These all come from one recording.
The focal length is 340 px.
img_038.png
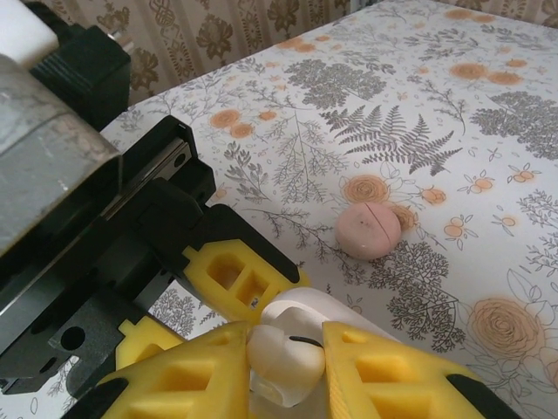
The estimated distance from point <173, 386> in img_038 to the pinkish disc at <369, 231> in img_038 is 20cm.
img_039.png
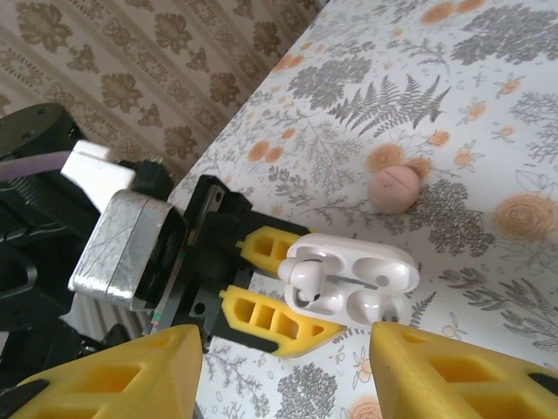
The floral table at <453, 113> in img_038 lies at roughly 36cm from the camera.
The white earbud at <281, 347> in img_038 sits 9cm from the camera.
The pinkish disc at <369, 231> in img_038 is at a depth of 25cm.
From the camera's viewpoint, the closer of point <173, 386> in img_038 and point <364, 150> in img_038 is point <173, 386> in img_038.
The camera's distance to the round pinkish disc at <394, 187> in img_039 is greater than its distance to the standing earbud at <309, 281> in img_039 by 16cm.
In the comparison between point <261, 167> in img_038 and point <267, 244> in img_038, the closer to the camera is point <267, 244> in img_038.
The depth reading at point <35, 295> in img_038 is 9cm.
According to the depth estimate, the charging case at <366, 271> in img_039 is 15cm from the camera.
